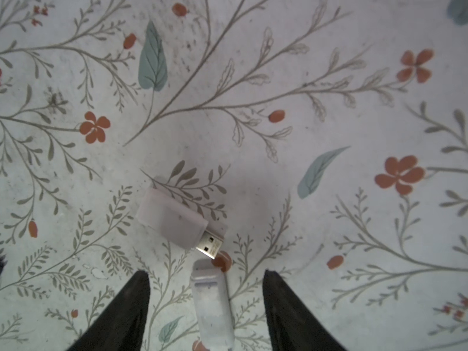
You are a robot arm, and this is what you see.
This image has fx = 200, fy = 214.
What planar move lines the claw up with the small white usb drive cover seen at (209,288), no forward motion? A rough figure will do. 1mm right, then 14mm down
